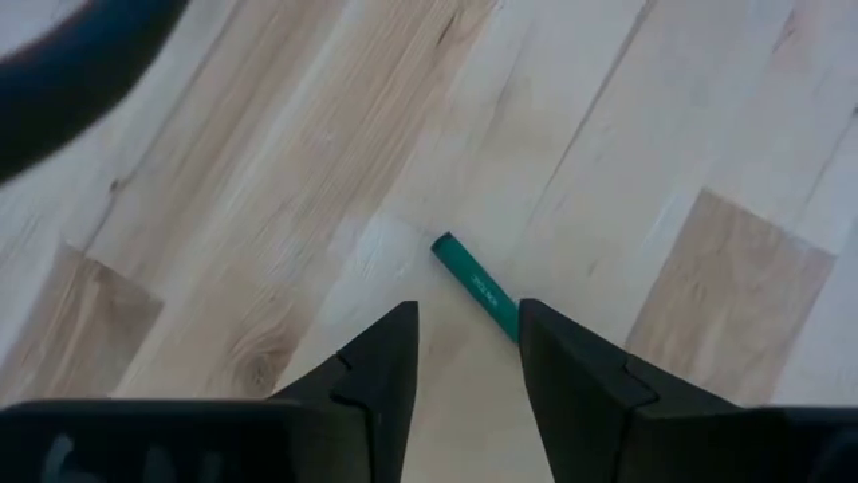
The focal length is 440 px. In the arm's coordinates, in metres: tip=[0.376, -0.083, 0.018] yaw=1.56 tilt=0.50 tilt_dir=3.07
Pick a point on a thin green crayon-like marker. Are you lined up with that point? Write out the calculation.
Thin green crayon-like marker: pixel (476, 285)
Where the gripper would land: (461, 319)
Gap right in the picture ≈ 0.005 m
Gap up in the picture ≈ 0.010 m
Picture right, in the arm's axes = (cos(yaw), sin(yaw)) = (cos(1.56), sin(1.56)) = (0.011, 1.000)
Picture up, in the arm's axes = (-sin(yaw), cos(yaw)) = (-1.000, 0.011)
Move = gap right · picture right + gap up · picture up = 0.005 · (0.011, 1.000) + 0.010 · (-1.000, 0.011) = (-0.010, 0.005) m
Target = tip + move = (0.376, -0.083) + (-0.010, 0.005) = (0.366, -0.078) m
Length of the move = √((-0.010)² + 0.005²) = 0.011 m
Lined up (within 0.02 m)? 0.011 < 0.02, so yes
